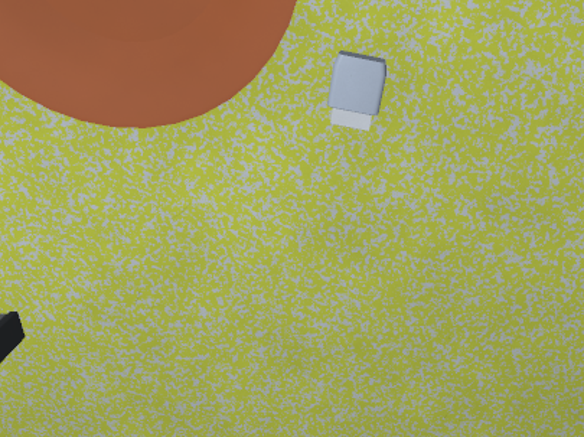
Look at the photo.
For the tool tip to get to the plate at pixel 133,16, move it 12cm left, 3cm up and 20cm forward.
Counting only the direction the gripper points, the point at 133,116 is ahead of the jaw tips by 19cm.
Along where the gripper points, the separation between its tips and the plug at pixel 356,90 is 19cm.
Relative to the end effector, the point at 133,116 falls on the left.
